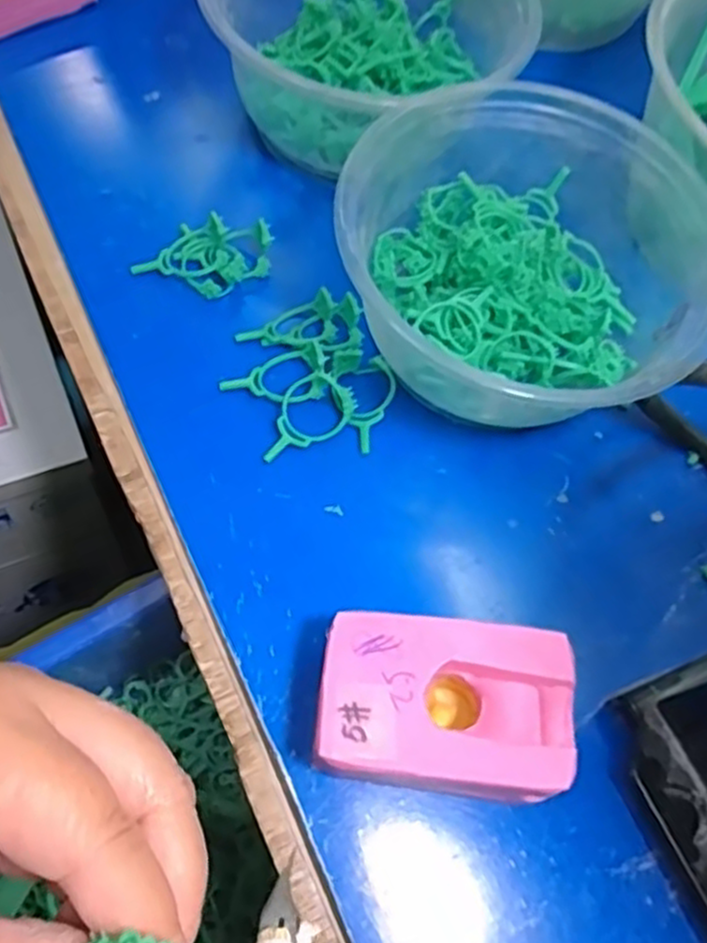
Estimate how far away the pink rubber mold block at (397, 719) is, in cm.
22.6
